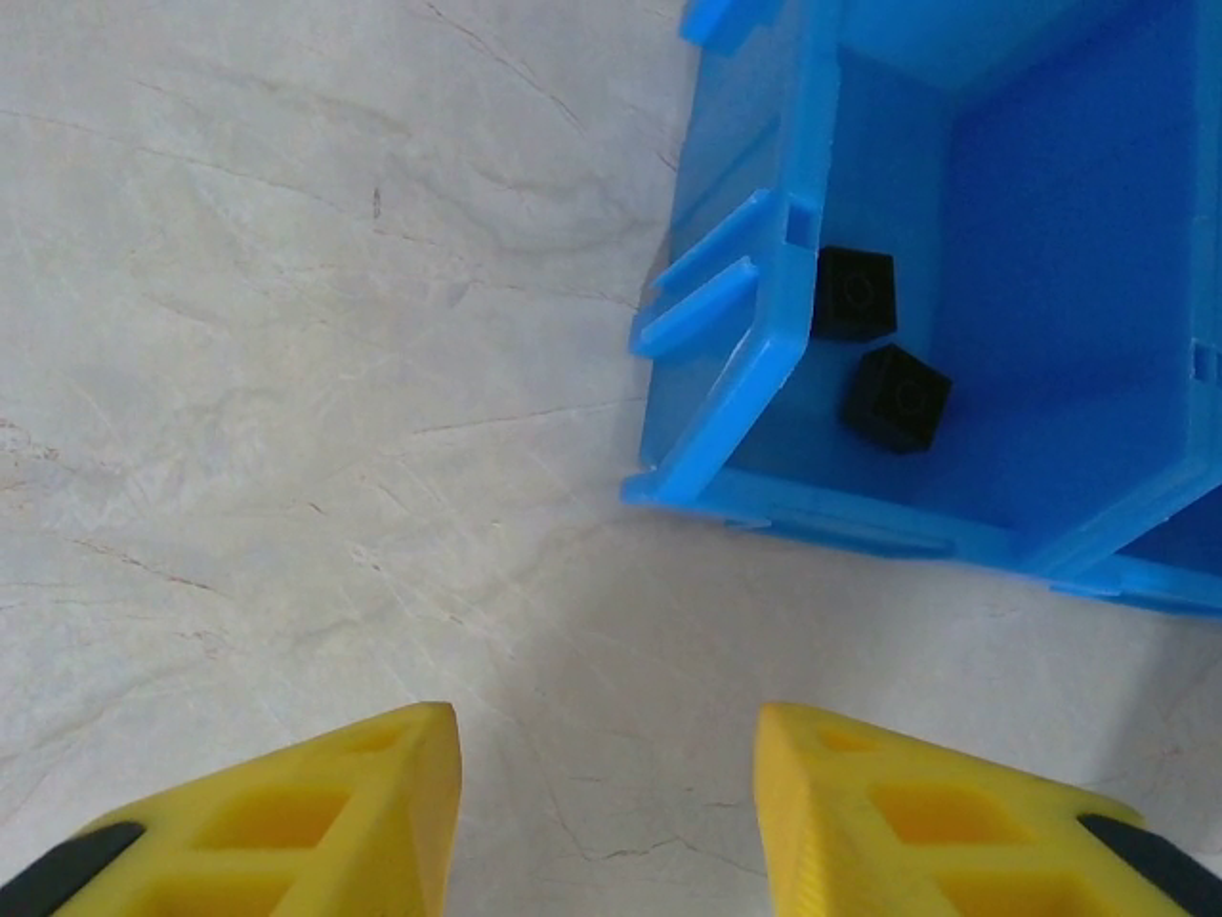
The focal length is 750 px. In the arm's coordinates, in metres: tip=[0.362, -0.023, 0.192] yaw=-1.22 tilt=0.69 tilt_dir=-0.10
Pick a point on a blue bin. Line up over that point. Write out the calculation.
Blue bin: pixel (1020, 148)
Going straight down, the gripper lands at: (430, 644)
Error right in the image ≈ 0.225 m
Error up in the image ≈ 0.193 m
Image right, in the arm's axes = (cos(yaw), sin(yaw)) = (cos(-1.22), sin(-1.22)) = (0.344, -0.939)
Image up, in the arm's axes = (-sin(yaw), cos(yaw)) = (0.939, 0.344)
Move = error right * image right + error up * image up = 0.225 * (0.344, -0.939) + 0.193 * (0.939, 0.344) = (0.259, -0.145) m
Goal = tip + move = (0.362, -0.023) + (0.259, -0.145) = (0.621, -0.168) m
Distance to move = sqrt(0.259^2 + (-0.145)^2) = 0.297 m
Lined up before moving (within 0.02 m)? 0.297 >= 0.02, so no
